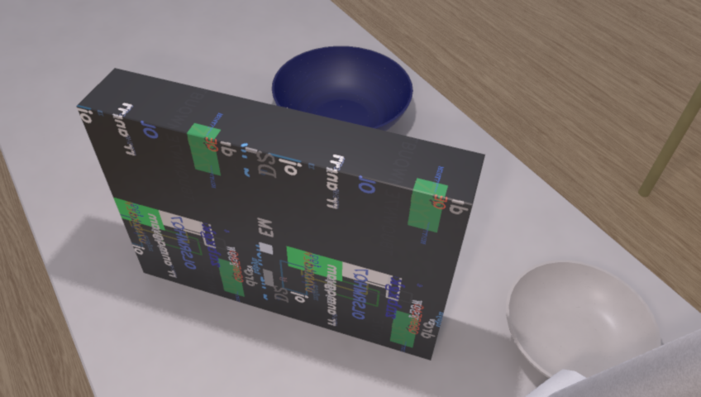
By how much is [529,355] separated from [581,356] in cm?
5.6

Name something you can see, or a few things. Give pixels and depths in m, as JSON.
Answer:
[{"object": "bowl", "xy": [345, 86], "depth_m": 0.827}, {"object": "box", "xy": [285, 206], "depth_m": 0.464}]

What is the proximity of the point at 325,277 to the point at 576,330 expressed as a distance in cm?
26.2

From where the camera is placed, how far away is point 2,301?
1.295m

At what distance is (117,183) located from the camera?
51.6cm

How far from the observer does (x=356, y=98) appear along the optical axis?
820 mm

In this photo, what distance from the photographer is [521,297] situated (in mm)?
592

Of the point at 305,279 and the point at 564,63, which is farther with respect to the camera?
the point at 564,63

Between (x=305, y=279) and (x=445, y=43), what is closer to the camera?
(x=305, y=279)

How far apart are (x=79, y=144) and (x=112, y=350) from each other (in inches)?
12.10

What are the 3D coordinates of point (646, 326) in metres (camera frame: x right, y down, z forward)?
(0.282, 0.122, 0.564)

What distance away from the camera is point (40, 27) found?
927 millimetres

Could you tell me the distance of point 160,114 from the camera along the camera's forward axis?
0.452 meters

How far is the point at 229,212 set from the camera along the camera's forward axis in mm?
494

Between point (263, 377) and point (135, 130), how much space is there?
252mm

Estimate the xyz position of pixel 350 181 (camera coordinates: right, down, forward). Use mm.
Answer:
(0, -12, 420)

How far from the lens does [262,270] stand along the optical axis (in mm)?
544

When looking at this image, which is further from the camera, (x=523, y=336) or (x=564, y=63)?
(x=564, y=63)
